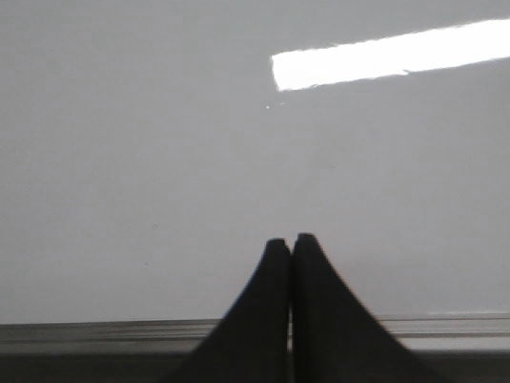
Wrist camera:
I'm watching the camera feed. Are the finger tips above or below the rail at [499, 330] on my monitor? Above
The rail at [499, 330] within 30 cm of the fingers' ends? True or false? True
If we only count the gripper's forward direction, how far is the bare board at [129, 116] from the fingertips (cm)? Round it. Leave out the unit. 21
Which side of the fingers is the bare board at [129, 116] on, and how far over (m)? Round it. 0.11 left
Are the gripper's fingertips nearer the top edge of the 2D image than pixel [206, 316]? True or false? True
